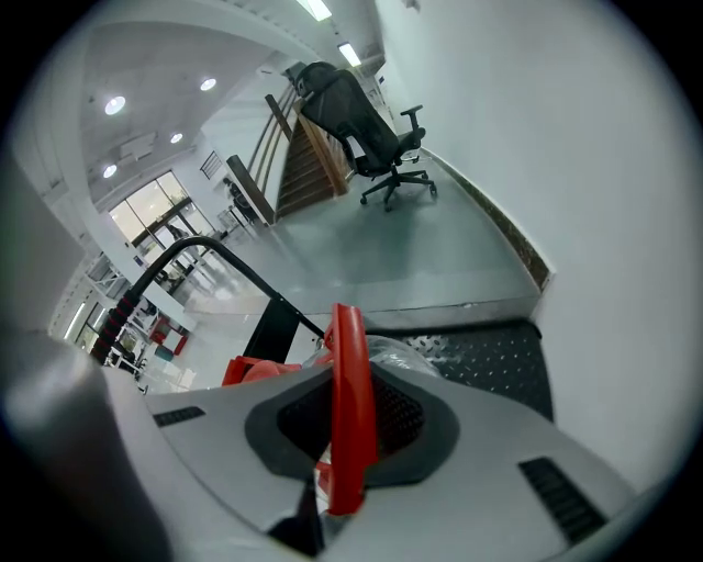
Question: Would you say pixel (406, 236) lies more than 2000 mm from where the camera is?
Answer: No

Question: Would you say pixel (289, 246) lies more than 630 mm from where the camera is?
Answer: Yes

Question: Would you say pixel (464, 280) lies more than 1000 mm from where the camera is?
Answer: No

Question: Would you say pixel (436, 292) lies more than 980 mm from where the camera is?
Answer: No

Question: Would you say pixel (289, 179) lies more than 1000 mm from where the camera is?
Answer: Yes

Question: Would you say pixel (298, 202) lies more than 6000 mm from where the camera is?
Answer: No

